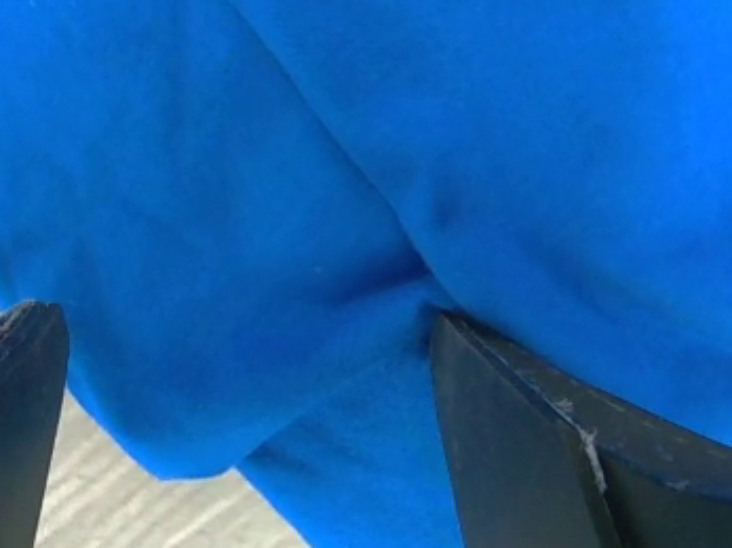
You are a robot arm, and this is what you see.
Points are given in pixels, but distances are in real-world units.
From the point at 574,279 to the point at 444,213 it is 24 mm.
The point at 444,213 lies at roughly 137 mm from the camera.
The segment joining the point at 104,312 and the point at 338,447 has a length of 52 mm.
